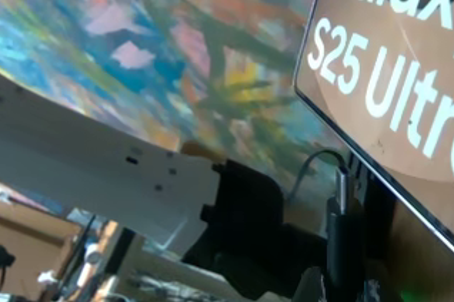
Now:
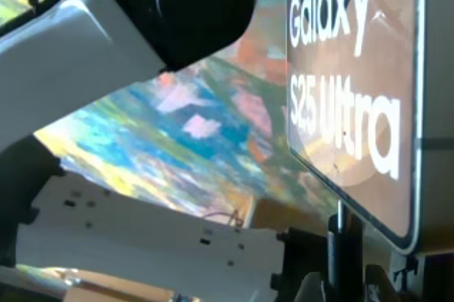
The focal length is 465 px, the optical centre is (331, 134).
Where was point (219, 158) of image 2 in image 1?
[147, 93]
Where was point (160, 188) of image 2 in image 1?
hidden
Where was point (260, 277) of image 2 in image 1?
[190, 206]
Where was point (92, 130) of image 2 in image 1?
[4, 42]
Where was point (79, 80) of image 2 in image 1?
out of view
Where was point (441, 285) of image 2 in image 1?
[375, 239]
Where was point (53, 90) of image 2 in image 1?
out of view
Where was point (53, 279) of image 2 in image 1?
out of view
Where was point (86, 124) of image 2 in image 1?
out of view
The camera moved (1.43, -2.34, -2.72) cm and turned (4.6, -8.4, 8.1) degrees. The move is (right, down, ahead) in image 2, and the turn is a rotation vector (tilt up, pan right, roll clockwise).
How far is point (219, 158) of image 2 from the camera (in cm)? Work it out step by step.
Same point in image 1: (147, 93)
Lens distortion: small
Without the rotation = (147, 93) rotated by (-4.6, 8.4, -8.1) degrees = (221, 152)
Parallax in y = 152 - 158 = -6 px, too small to triangulate
Depth: about 152.9 cm
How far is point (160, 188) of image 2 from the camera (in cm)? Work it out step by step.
Same point in image 1: hidden, so can't triangulate
Depth: about 184.4 cm
